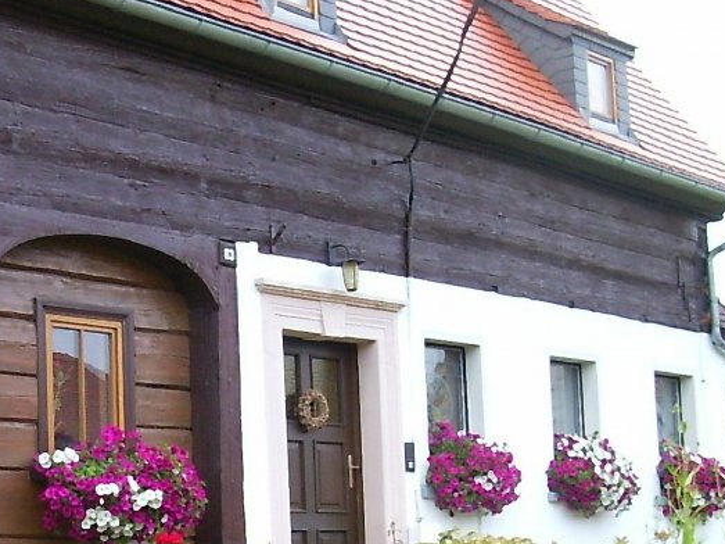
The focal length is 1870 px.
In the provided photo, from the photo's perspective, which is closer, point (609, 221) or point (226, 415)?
point (226, 415)

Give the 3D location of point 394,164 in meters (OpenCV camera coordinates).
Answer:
(0.24, -0.80, 14.03)

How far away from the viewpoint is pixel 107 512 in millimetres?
10855

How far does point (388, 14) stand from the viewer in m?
14.8

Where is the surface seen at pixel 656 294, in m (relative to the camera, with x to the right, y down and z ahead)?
(2.70, 0.21, 17.25)

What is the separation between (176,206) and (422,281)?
2698mm

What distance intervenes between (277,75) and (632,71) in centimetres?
681

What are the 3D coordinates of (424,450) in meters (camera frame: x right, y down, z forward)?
(0.47, 1.33, 13.99)

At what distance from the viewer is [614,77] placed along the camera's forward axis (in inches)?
678

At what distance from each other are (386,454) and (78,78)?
3.80 m

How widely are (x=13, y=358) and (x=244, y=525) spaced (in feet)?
6.66

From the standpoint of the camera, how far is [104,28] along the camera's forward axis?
461 inches

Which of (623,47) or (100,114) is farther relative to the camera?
(623,47)

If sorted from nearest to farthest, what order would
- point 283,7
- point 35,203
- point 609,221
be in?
point 35,203 < point 283,7 < point 609,221

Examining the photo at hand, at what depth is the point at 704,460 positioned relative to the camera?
17022mm

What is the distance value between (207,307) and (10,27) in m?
2.31

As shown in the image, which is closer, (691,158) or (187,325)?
(187,325)

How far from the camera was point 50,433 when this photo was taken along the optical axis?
1123 centimetres

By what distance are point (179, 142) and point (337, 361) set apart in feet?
7.66

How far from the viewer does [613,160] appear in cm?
1576

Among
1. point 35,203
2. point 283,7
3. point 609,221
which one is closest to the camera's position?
point 35,203

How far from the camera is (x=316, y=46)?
41.9 feet

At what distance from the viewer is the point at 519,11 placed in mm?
17024
